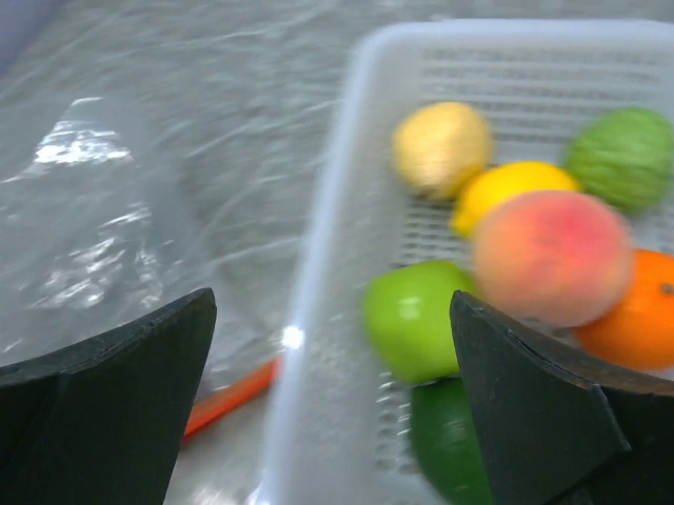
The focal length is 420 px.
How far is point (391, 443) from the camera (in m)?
0.28
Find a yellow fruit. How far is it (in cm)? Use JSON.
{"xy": [443, 144], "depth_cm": 29.7}
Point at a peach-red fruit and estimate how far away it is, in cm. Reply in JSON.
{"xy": [553, 253], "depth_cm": 20.6}
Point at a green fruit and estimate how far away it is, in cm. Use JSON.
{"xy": [405, 307], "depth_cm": 24.7}
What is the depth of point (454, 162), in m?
0.30
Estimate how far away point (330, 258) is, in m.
0.24
